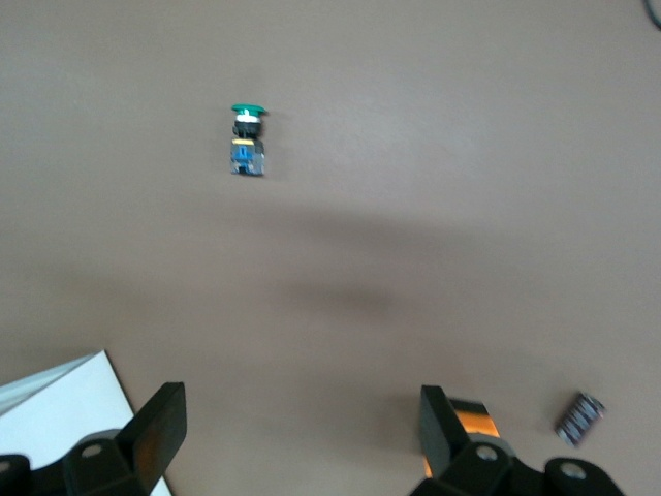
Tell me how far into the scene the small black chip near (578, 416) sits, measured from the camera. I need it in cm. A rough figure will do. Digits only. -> 49
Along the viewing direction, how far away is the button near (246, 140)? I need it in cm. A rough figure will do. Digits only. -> 46
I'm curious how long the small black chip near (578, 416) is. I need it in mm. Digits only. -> 66
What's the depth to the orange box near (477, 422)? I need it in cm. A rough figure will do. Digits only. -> 48
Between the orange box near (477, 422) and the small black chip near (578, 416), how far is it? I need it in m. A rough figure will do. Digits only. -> 0.13
